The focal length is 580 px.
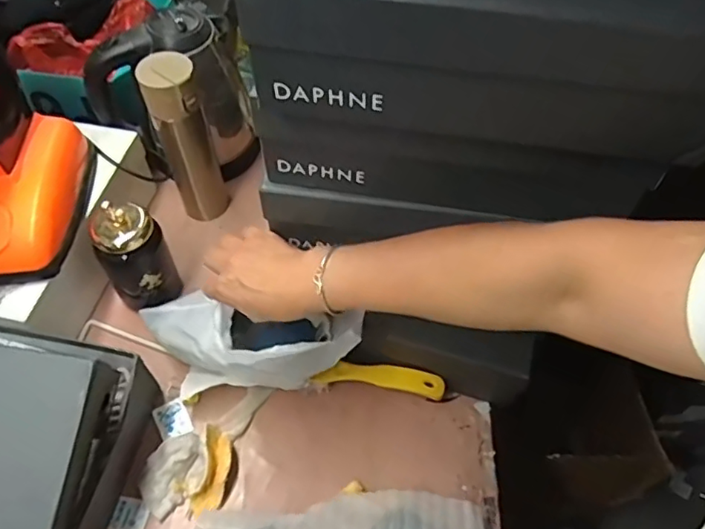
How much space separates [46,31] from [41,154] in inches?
9.46

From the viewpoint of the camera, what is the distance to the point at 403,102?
1.215 ft

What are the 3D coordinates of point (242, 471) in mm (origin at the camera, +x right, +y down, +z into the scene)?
(-123, 232, 648)

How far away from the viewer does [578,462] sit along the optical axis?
2.974 feet

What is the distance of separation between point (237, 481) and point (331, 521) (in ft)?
0.491

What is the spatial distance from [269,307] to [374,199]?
0.130 metres

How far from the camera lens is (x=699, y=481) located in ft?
4.085

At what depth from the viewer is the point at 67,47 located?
2.637 feet

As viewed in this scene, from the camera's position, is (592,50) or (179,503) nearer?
(592,50)

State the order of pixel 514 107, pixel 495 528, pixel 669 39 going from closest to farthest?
pixel 669 39 → pixel 514 107 → pixel 495 528

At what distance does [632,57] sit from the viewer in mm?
313

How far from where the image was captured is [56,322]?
71.5 cm

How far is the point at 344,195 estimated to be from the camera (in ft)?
1.592

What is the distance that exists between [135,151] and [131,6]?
0.233m

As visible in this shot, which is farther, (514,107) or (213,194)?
(213,194)

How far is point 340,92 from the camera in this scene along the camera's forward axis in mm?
375

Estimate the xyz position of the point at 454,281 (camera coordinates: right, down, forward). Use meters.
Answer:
(0.072, 0.012, 0.407)

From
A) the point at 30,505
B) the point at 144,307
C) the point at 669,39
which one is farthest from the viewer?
the point at 144,307

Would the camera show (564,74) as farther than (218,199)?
No

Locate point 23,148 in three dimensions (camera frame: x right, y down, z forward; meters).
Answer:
(-0.370, -0.131, 0.650)

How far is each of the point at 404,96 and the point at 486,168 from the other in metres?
0.094

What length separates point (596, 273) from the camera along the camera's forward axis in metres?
0.342

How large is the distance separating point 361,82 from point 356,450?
0.437 m
